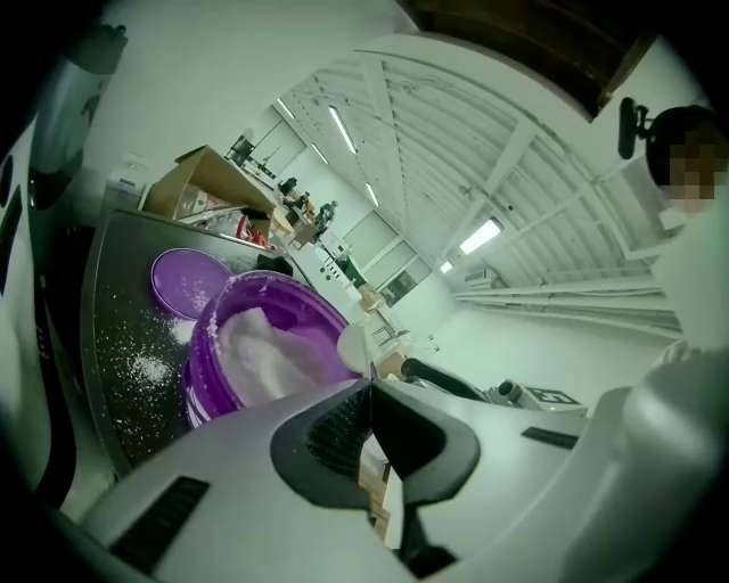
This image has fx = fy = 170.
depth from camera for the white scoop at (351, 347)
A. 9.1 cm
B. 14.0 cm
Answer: B
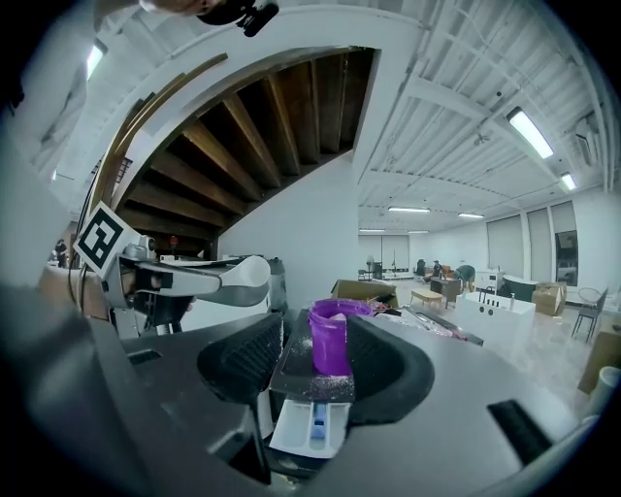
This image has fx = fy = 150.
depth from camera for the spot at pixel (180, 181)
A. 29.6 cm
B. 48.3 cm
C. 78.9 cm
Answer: C
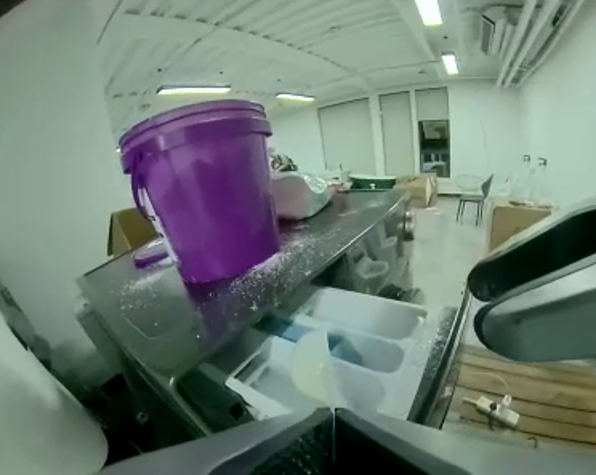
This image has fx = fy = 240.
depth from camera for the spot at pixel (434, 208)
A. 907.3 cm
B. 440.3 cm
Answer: B
